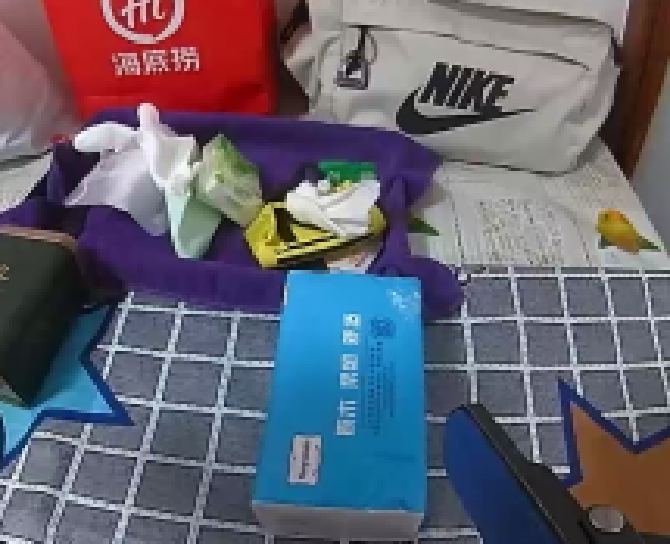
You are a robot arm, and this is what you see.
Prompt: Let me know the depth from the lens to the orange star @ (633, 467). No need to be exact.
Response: around 30 cm

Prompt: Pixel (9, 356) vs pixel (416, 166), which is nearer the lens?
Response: pixel (9, 356)

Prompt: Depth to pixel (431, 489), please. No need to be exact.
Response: around 29 cm

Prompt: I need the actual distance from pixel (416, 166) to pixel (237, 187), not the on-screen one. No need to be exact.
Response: around 17 cm

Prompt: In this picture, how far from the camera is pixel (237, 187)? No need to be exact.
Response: around 41 cm

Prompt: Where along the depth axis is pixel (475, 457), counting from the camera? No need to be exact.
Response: around 10 cm

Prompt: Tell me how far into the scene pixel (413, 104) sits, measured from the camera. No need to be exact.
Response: around 48 cm

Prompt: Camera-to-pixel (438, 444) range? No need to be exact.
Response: around 32 cm

